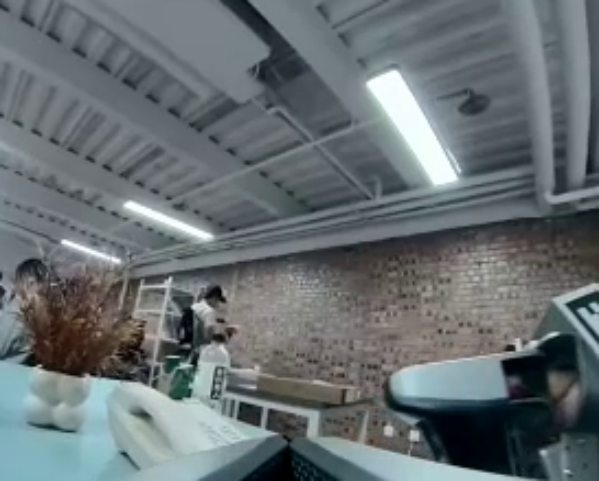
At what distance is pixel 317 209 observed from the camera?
4.414 m

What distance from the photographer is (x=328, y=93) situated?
2.514 metres

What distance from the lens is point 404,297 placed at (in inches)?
131.43

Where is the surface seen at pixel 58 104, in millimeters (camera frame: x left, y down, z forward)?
(2373, -1402, 2775)

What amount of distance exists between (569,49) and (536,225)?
183.1 cm

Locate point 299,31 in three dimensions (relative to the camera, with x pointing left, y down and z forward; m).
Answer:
(-0.002, -1.171, 1.719)

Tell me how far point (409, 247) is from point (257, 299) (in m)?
2.265

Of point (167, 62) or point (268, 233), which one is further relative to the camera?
point (268, 233)

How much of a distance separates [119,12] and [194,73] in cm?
65.4

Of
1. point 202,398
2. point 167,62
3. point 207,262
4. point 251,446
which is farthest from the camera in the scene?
point 207,262

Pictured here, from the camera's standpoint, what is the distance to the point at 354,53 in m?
2.169

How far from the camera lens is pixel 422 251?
3.375 meters

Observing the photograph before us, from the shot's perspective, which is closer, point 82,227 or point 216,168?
point 216,168

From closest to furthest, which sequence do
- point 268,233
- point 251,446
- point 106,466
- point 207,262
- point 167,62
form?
point 251,446 → point 106,466 → point 167,62 → point 268,233 → point 207,262

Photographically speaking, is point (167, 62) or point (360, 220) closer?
point (167, 62)

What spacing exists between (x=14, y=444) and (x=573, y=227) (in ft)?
11.892

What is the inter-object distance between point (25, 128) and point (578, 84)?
16.278ft

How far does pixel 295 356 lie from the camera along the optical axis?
3960mm

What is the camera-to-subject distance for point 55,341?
370 millimetres

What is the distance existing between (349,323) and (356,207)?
1.302 metres

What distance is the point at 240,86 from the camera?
2.189 meters

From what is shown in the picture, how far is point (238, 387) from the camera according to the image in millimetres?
1842

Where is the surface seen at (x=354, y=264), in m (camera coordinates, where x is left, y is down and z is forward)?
(-0.644, 0.279, 3.841)
